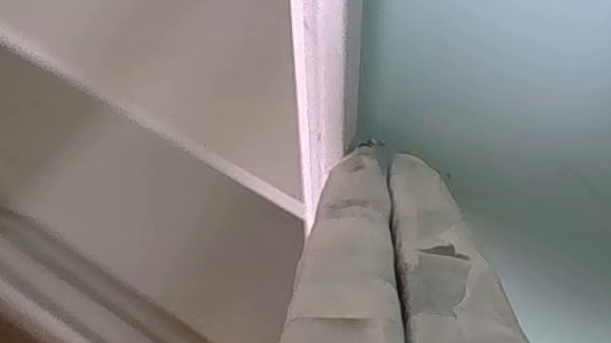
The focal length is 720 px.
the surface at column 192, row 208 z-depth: 0.908 m
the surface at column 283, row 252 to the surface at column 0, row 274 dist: 0.344 m
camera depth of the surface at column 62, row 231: 0.901 m
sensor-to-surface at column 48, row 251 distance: 0.886 m
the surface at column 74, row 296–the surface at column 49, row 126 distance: 0.247 m
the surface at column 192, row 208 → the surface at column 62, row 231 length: 0.164 m
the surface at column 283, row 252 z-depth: 0.871 m
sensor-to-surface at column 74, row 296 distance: 0.850 m
